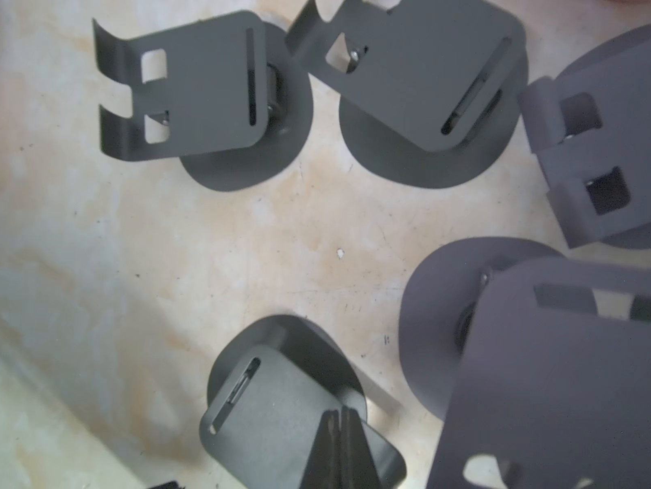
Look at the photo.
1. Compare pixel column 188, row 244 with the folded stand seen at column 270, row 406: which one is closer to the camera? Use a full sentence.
Comparing pixel column 188, row 244 with the folded stand seen at column 270, row 406, the nearer to the camera is the folded stand seen at column 270, row 406.
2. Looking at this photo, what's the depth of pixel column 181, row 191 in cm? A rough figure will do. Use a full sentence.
Pixel column 181, row 191 is at a depth of 16 centimetres.
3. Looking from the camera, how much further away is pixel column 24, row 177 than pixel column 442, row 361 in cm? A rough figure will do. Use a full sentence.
Pixel column 24, row 177 is more remote from the camera than pixel column 442, row 361 by 7 centimetres.
